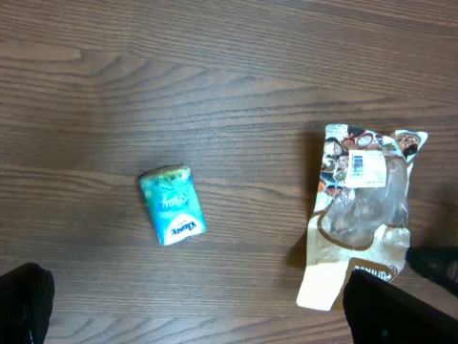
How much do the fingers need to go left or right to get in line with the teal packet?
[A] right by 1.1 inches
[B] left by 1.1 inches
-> B
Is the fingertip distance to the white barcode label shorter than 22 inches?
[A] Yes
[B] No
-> A
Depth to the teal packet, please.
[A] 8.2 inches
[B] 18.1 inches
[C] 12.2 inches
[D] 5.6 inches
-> C
